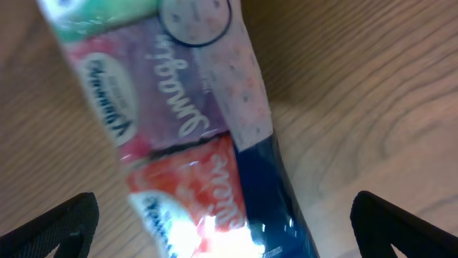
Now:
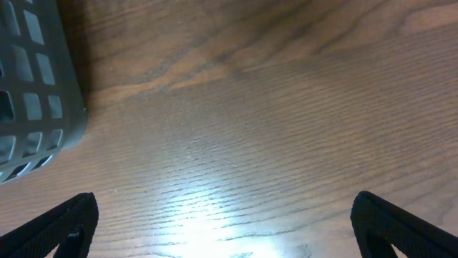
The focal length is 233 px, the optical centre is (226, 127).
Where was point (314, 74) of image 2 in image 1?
[26, 97]
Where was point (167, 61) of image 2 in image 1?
out of view
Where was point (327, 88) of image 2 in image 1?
[54, 109]
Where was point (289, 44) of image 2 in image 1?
out of view
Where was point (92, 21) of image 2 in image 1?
out of view
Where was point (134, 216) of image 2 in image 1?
out of view
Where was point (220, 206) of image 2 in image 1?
out of view
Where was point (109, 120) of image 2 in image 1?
out of view
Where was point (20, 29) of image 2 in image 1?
out of view
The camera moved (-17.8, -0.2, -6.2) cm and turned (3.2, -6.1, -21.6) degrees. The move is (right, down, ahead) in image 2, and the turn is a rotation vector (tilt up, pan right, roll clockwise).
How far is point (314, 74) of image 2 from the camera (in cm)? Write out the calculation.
Same point in image 1: (26, 97)
Lens distortion: small
Corrected for the turn = (26, 97) rotated by (-3.2, 6.1, 21.6) degrees = (87, 51)
Disparity in x = 87 − 314 = -227 px
Pixels from centre = 87 − 226 = -139 px
Depth = (focal length × move right − pixels from centre × move ahead) ÷ disparity = (233 × (-17.8) − (-139) × (-6.2)) ÷ (-227) = (-4147.4 − 861.8) ÷ (-227) = -5009.2 ÷ (-227) = 22.1 cm
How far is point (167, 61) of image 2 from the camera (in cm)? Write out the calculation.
Same point in image 1: out of view, so can't triangulate
Depth ≈ 23.3 cm
